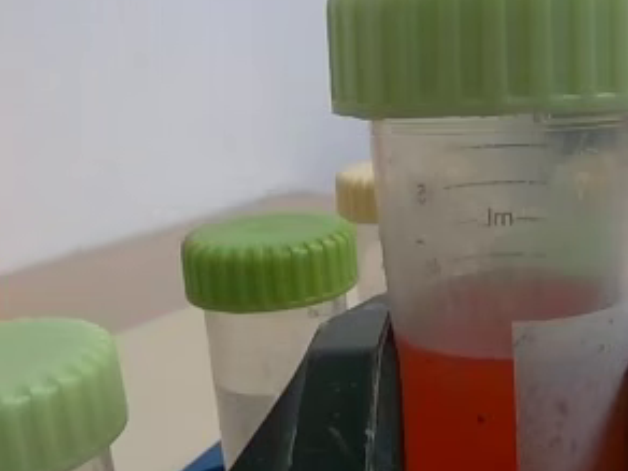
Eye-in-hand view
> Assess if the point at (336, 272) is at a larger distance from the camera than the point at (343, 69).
yes
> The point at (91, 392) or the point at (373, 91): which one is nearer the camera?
Looking at the point at (91, 392) and the point at (373, 91), what sits nearer the lens is the point at (373, 91).
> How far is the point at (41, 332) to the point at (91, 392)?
The segment joining the point at (41, 332) and the point at (91, 392) has a length of 18 mm.
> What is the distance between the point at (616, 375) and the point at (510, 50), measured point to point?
The point at (616, 375) and the point at (510, 50) sit about 31 mm from each other.
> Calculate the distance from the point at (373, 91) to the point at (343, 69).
The distance separating the point at (373, 91) and the point at (343, 69) is roughly 5 mm.
